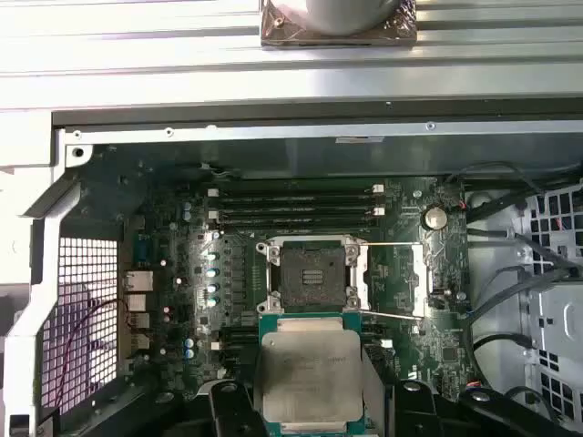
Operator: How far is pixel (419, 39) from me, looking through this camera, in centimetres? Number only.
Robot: 36.5
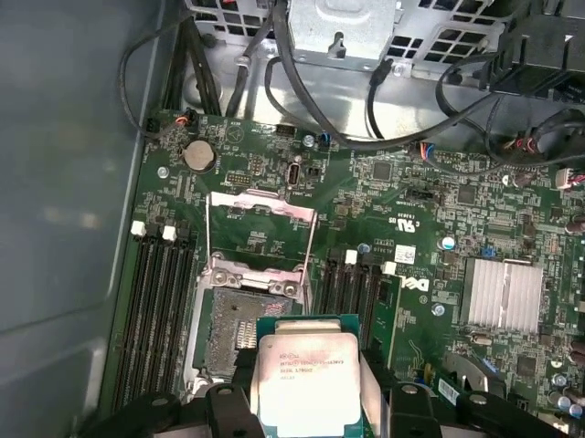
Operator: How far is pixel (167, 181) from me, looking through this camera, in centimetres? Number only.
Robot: 24.6
